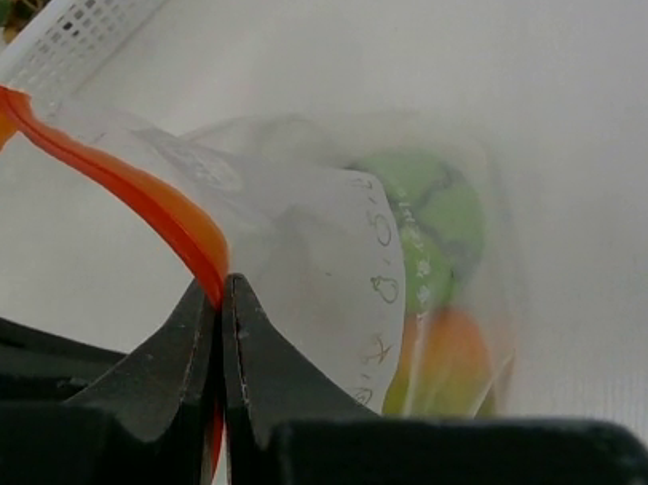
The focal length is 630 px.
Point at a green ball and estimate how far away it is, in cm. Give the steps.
Pixel: (436, 208)
Edges: (401, 150), (457, 289)
Apparent span = sqrt((457 - 401)^2 + (289 - 150)^2) = 150 px
Actual span: about 8.9 cm
Depth = focal length * actual span / apparent span = 630 * 8.9 / 150 = 37.4 cm
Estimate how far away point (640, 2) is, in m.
0.363
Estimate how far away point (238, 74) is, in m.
0.439
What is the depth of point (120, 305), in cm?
41.3
